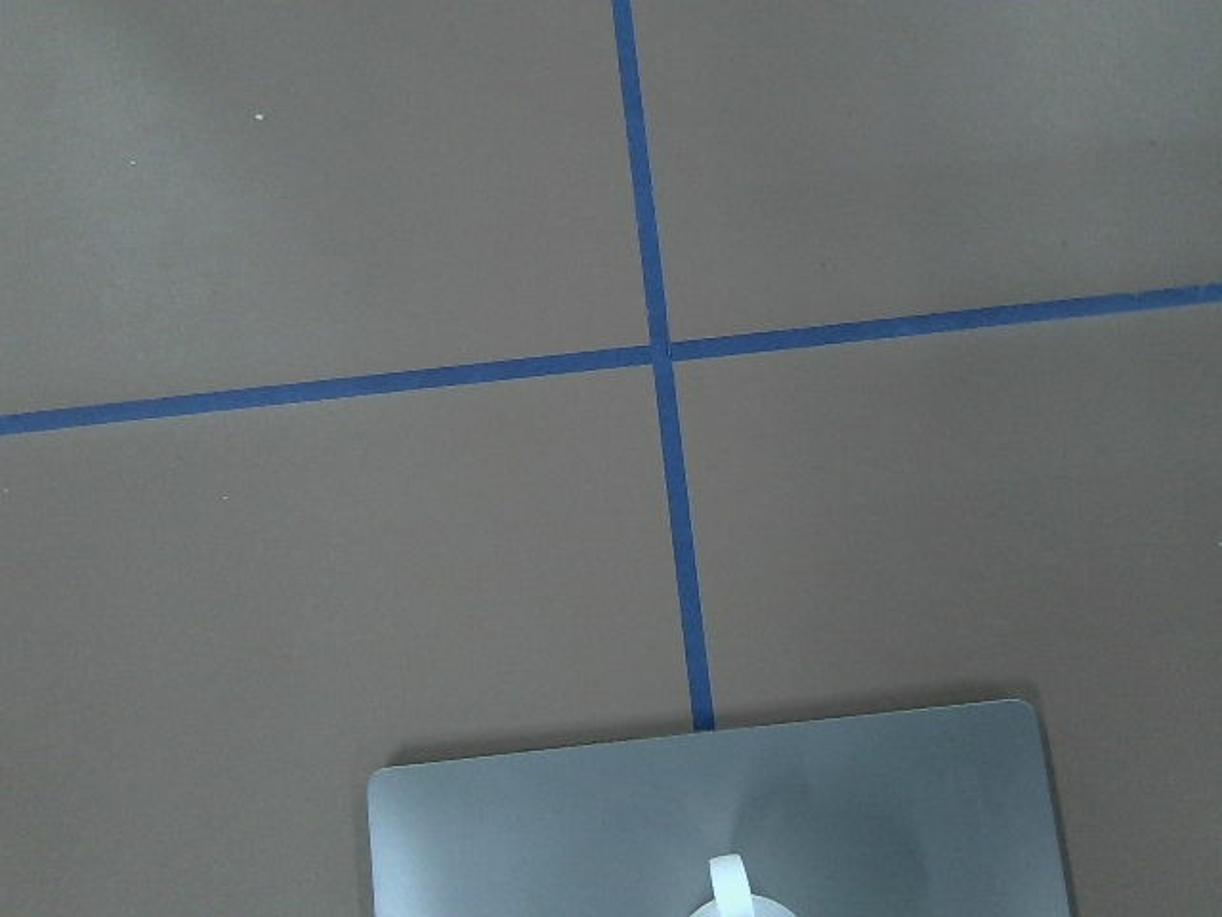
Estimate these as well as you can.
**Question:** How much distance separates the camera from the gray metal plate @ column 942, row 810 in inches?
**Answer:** 15.5 in.

